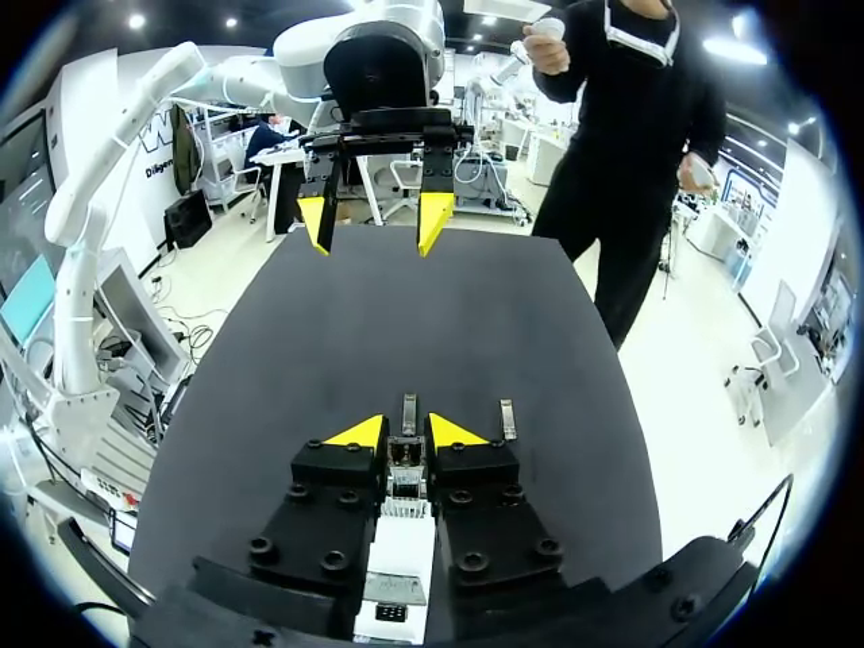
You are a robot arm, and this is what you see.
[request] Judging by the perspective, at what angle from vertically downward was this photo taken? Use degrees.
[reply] 44
